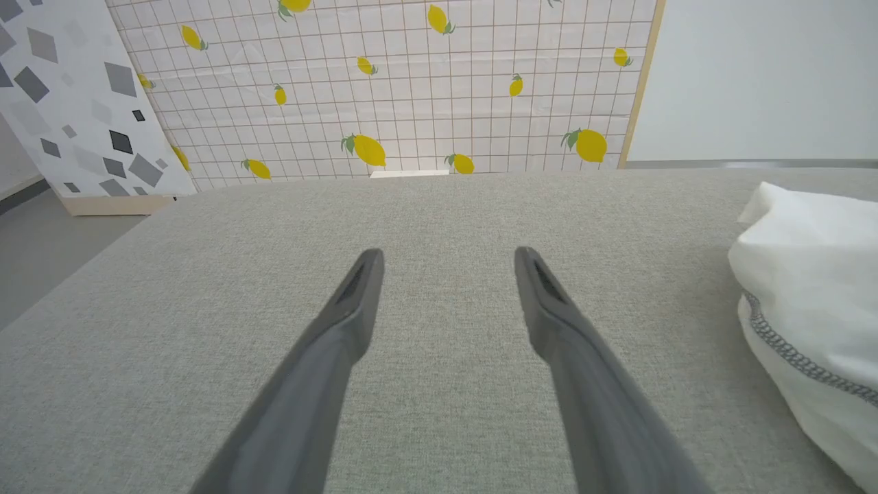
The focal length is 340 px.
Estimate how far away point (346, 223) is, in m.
0.326
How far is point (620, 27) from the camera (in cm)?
72.2
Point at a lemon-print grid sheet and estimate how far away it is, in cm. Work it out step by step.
Position in the image: (306, 90)
Edges: (148, 95), (634, 95)
Size in pixels = 634 - 148 = 486 px
True size: about 125.1 cm
Distance from the camera = focal length * true size / size in pixels = 340 * 125.1 / 486 = 87.5 cm
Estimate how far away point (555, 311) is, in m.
0.083
